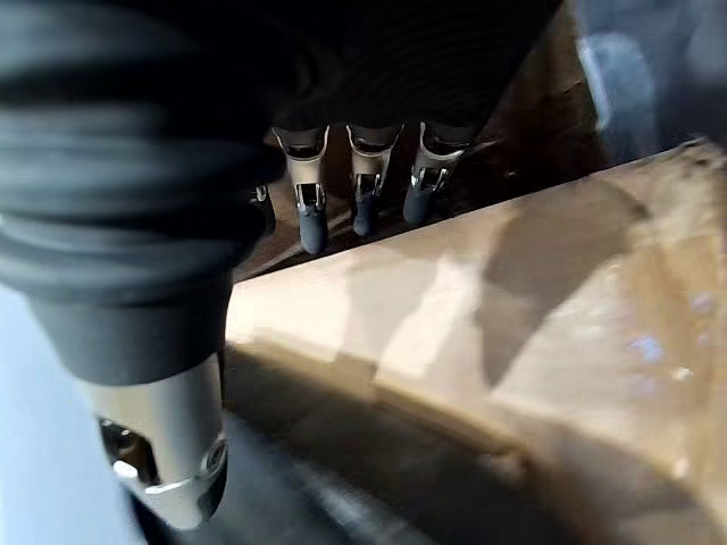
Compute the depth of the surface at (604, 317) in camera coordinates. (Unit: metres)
approximately 0.11 metres

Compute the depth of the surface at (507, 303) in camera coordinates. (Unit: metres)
approximately 0.13 metres

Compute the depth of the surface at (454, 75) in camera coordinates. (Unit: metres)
approximately 0.07 metres

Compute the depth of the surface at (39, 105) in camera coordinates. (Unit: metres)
approximately 0.04 metres

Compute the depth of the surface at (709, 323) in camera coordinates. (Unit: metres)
approximately 0.10 metres

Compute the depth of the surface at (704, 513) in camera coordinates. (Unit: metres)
approximately 0.09 metres

